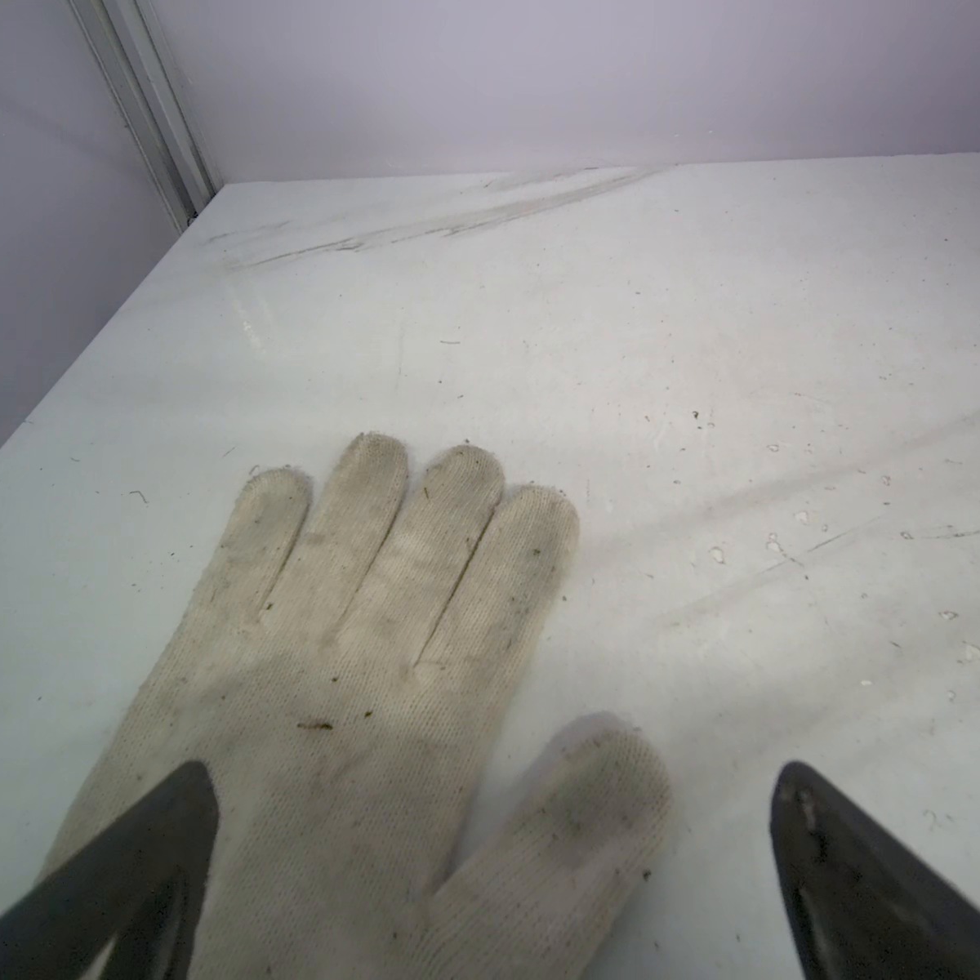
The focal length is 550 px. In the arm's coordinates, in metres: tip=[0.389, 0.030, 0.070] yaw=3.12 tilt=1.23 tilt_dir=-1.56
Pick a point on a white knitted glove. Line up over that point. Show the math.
White knitted glove: pixel (336, 675)
Where the gripper would land: (512, 863)
Error right in the picture: about -0.049 m
Error up in the picture: about 0.044 m
Picture right, in the arm's axes = (cos(yaw), sin(yaw)) = (cos(3.12), sin(3.12)) = (-1.000, 0.022)
Picture up, in the arm's axes = (-sin(yaw), cos(yaw)) = (-0.022, -1.000)
Move = error right * picture right + error up * picture up = -0.049 * (-1.000, 0.022) + 0.044 * (-0.022, -1.000) = (0.048, -0.045) m
New position = tip + move = (0.389, 0.030) + (0.048, -0.045) = (0.437, -0.015) m
Distance to move = sqrt(0.048^2 + (-0.045)^2) = 0.066 m
Lined up before the move (within 0.02 m)? 0.066 >= 0.02, so no
